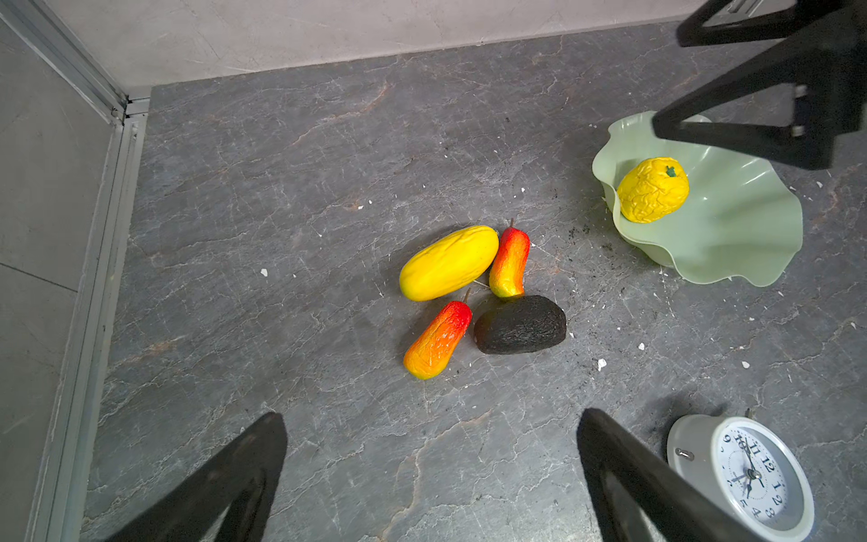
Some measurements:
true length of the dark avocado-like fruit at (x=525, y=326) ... 8.8 centimetres
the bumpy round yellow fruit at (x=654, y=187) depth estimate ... 34.6 centimetres
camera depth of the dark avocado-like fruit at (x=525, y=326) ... 28.2 centimetres
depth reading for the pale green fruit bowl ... 36.6 centimetres
